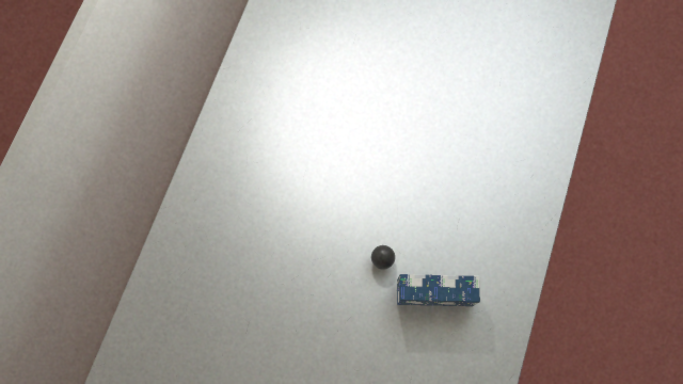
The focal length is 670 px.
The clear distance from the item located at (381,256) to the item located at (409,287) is 0.9 inches.
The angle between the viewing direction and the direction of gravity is 16 degrees.
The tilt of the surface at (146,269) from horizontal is 0 degrees.
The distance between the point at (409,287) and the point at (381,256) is 2.8 inches.
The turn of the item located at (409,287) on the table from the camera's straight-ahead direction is 88 degrees.
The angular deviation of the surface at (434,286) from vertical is 90 degrees.
